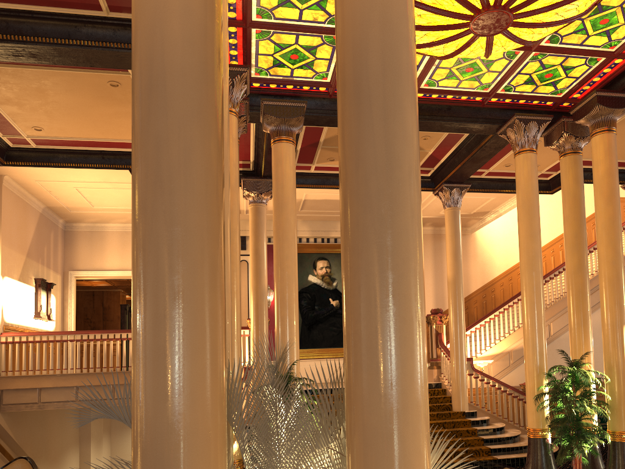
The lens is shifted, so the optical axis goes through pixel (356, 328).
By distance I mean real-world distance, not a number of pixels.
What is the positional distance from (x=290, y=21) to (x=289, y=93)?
1.62 metres

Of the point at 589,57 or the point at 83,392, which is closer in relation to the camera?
the point at 589,57

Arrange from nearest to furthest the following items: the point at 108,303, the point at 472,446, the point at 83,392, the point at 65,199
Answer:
the point at 472,446, the point at 83,392, the point at 65,199, the point at 108,303

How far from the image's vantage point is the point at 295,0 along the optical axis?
6.02 meters

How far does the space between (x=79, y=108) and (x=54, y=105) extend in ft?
1.13

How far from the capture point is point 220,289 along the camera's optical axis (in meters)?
2.06

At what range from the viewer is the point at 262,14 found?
6.23 meters

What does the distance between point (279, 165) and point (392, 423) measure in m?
6.46

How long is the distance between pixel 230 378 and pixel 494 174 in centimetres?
1061

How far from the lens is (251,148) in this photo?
10.0m

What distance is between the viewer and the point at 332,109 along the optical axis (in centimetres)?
820

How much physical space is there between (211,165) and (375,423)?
1186 millimetres

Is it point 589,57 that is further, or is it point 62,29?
point 589,57

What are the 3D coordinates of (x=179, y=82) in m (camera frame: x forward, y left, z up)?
(1.98, 0.67, 0.92)

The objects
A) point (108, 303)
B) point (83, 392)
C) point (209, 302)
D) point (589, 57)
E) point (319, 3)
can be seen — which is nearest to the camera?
point (209, 302)

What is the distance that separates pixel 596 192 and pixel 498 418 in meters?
5.42

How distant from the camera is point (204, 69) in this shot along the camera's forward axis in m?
2.04

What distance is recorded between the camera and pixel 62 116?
8521 millimetres

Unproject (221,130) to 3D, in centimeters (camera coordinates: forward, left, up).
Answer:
(212, 54, 79)

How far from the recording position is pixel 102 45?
20.7 feet

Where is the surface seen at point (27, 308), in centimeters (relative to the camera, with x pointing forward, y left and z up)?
(1231, 760, 49)

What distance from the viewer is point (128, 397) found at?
7.72 ft

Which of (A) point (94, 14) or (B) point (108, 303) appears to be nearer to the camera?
(A) point (94, 14)
